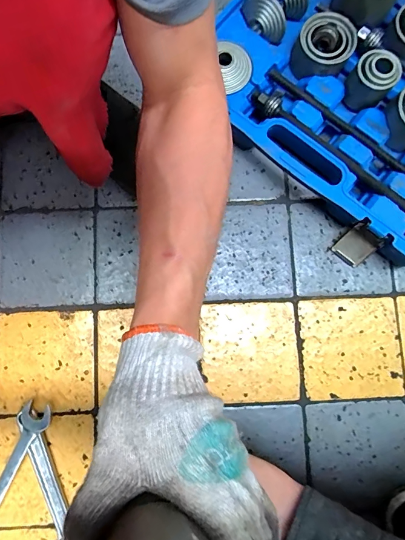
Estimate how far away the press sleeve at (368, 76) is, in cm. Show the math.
Opposite edges: (394, 54), (345, 106)
True span ≈ 11.0 cm
Span in the image = √((394 - 345)² + (106 - 54)²) = 71 px
Focal length ≈ 340 px
Depth = focal length · true span / span in the image = 340 · 11.0 / 71 = 52.7 cm
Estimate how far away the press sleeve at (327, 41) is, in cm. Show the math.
Opposite edges: (293, 45), (356, 45)
True span ≈ 9.9 cm
Span in the image = 356 - 293 = 63 px
Depth = focal length · true span / span in the image = 340 · 9.9 / 63 = 53.4 cm
